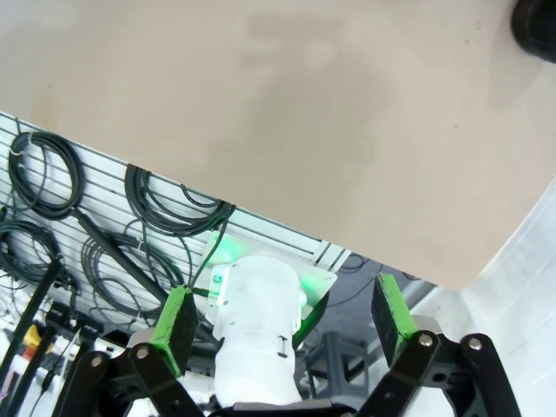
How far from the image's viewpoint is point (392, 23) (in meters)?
0.229

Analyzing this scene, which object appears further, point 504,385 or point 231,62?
point 231,62

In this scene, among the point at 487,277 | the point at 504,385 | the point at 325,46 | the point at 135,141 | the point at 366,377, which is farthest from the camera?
the point at 366,377

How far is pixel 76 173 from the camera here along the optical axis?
45.7 centimetres

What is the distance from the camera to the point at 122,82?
261mm

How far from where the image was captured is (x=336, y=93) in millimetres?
268

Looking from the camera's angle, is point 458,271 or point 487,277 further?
point 487,277

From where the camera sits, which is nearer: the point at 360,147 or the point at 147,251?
the point at 360,147

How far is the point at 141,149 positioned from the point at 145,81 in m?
0.072

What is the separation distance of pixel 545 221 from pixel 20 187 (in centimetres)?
180.9

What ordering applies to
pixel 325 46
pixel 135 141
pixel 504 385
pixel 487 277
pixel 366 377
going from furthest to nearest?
pixel 366 377 > pixel 487 277 > pixel 135 141 > pixel 325 46 > pixel 504 385

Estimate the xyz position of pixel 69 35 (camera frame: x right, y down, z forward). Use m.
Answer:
(-0.212, -0.185, 0.229)

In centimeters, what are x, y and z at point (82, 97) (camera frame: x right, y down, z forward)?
(-20.5, -12.6, 26.7)

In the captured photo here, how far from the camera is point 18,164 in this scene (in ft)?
1.467

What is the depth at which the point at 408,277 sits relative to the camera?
5.241 feet

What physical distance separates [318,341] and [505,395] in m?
2.002

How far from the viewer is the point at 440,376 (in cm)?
8.8

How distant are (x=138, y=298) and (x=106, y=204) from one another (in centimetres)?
23.3

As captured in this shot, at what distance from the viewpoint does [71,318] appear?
626 millimetres

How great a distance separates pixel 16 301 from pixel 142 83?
832mm

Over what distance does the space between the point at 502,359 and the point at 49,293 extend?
5.262 ft

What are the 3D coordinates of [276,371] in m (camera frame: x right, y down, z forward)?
(-0.003, 0.198, 0.376)

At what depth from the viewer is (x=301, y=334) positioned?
537 mm
